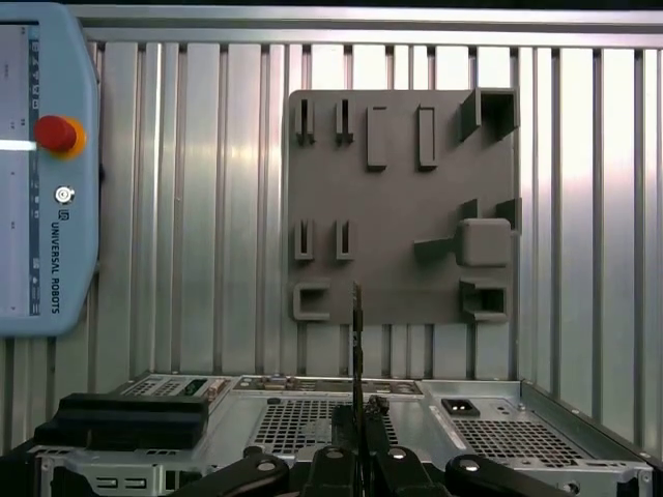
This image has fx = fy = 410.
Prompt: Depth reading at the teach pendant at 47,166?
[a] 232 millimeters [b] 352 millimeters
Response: [b]

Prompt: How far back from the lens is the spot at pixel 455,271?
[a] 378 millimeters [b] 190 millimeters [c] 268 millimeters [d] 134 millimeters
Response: [a]

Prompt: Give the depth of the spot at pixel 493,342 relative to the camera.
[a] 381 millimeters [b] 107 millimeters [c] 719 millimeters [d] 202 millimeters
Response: [a]

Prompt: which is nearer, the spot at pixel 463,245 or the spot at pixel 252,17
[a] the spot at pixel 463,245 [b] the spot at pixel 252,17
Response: [a]

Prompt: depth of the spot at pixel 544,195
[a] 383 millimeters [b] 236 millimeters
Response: [a]

